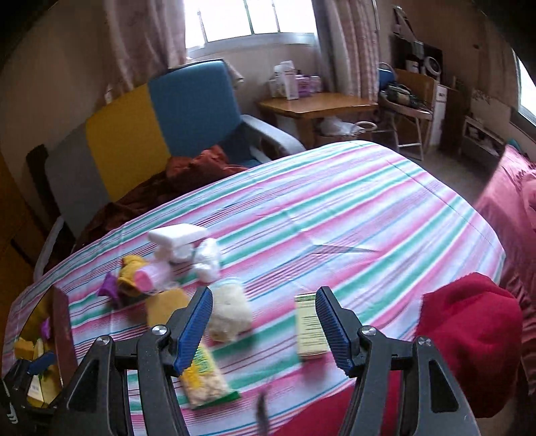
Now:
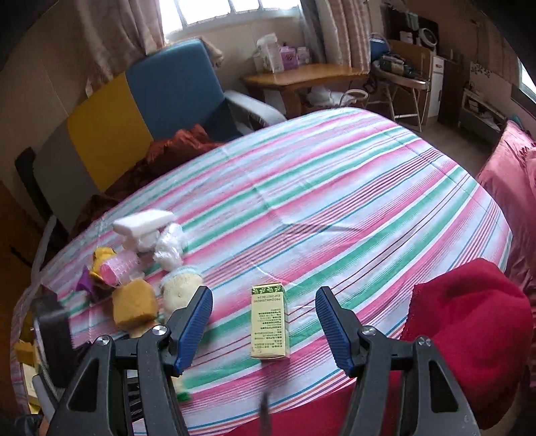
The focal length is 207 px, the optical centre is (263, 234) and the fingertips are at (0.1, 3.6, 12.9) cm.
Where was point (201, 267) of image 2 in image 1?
[241, 280]
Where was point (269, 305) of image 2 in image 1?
[311, 310]
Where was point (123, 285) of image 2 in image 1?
[158, 293]
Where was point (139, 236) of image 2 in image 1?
[175, 247]
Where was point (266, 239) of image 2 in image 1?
[298, 258]
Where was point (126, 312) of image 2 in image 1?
[162, 319]
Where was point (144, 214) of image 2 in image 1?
[176, 227]
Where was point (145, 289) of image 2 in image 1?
[183, 298]
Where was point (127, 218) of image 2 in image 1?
[158, 229]
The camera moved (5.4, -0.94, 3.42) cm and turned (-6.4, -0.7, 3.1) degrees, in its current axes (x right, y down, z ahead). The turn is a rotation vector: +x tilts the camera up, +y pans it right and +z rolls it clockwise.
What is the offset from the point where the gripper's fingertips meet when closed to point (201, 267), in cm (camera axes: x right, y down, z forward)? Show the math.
Match in image 1: (241, 280)
Lens distortion: small
Corrected for the turn = (241, 280) rotated by (6.4, 0.7, -3.1) degrees = (246, 257)
Shift in x = 246 − 201 = 45 px
Pixels from centre = 246 − 263 = -17 px
Depth = (focal length × move right − pixels from centre × move ahead) ÷ shift = (207 × 5.4 − (-17) × 3.42) ÷ 45 = (1117.8 − (-58.14)) ÷ 45 = 1175.94 ÷ 45 = 26.1 cm
Right of the camera ≈ -8.1 cm
Down from the camera ≈ 4.4 cm
From the fingertips = (right, down, depth) − fingertips = (-8.1, 4.4, 26.1) − (0.1, 3.6, 12.9) = (-8.2, 0.8, 13.2) cm
Between the fingers? no
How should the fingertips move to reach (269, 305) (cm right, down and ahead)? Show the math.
Match in image 1: (311, 310)
Lens distortion: too large to triangulate
Estimated depth ≈ 18.2 cm
Right of the camera ≈ 0.6 cm
Down from the camera ≈ 6.6 cm
From the fingertips = (right, down, depth) − fingertips = (0.6, 6.6, 18.2) − (0.1, 3.6, 12.9) = (0.5, 3.0, 5.3) cm
Between the fingers? no
